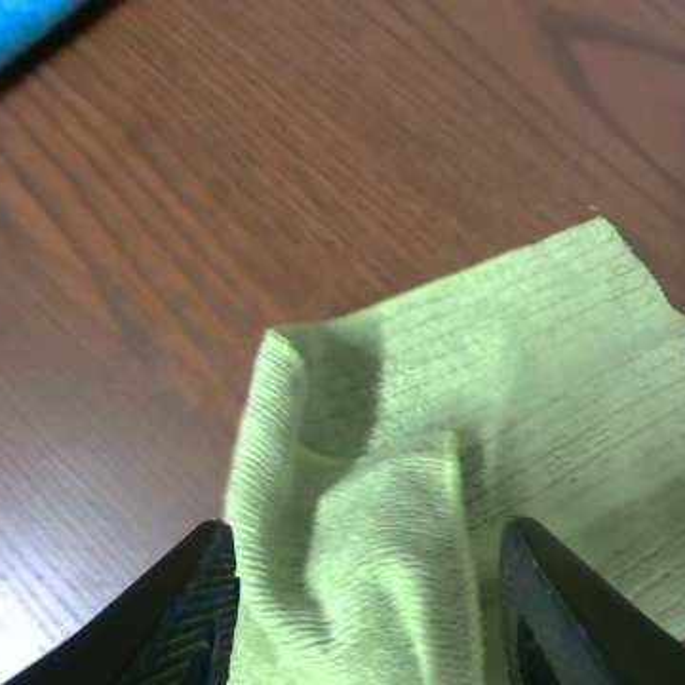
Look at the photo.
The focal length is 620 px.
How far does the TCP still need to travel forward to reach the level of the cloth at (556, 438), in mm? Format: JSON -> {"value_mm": 132}
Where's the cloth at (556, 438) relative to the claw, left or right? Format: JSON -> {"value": "right"}
